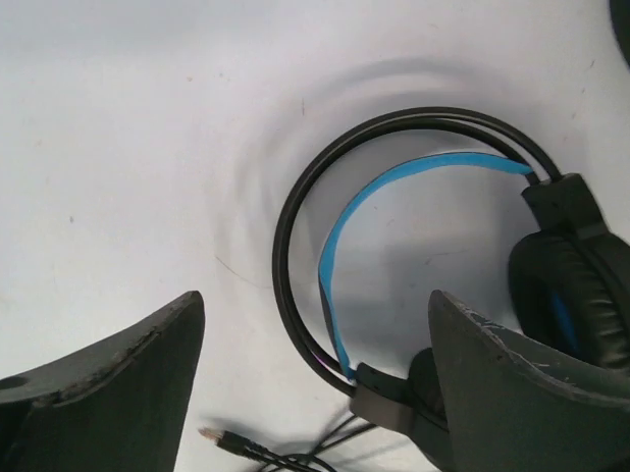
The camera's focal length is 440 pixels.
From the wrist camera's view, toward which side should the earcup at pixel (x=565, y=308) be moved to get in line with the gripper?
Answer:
left
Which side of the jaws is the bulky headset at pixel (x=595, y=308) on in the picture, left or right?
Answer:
right
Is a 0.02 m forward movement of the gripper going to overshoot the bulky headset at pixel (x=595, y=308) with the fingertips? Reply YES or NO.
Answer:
NO
